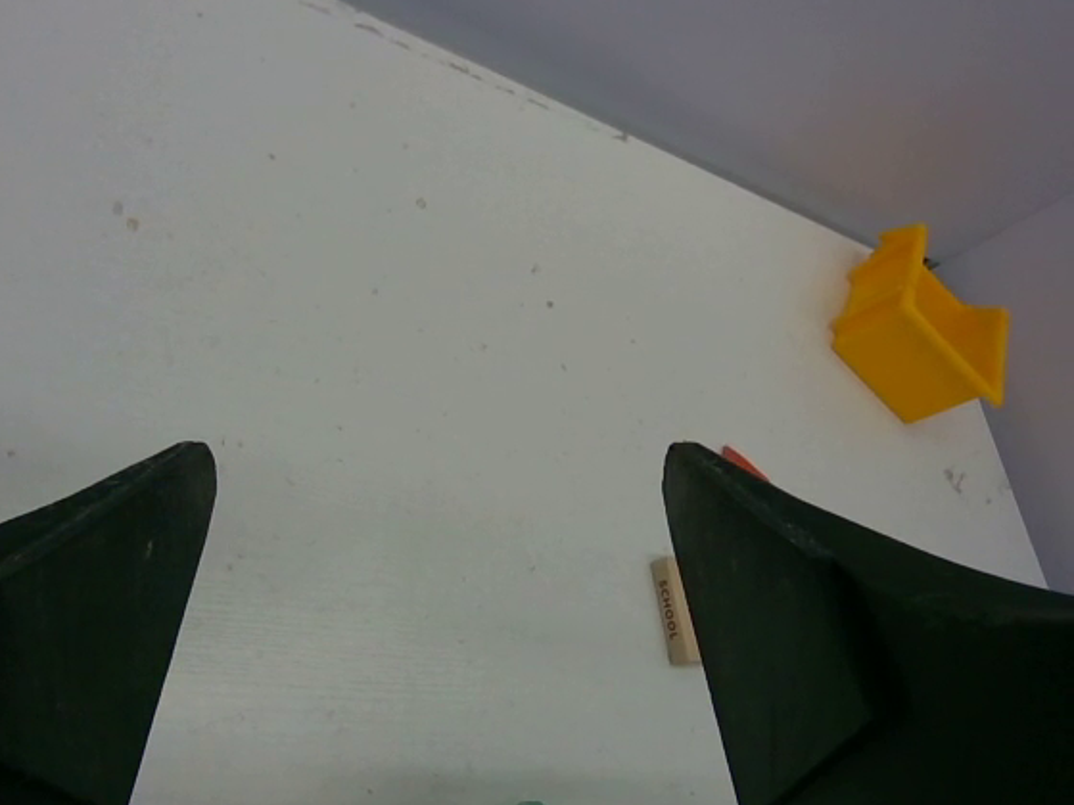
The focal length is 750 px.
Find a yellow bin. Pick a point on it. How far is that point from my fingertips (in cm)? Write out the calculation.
Where the fingertips would meet: pixel (430, 495), depth ~ 14.8 cm
Yellow bin: pixel (923, 347), depth ~ 60.4 cm
Forward = object depth - fingertip depth = 60.4 - 14.8 = 45.6 cm
Right of the fingertips ~ 37.6 cm
Down from the fingertips ~ -4.4 cm
Distance = sqrt(forward**2 + right**2 + down**2) = sqrt(45.6**2 + 37.6**2 + (-4.4)**2) = 59.3 cm
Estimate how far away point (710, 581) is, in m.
0.124
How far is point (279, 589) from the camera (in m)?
0.339
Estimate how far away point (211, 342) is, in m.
0.376
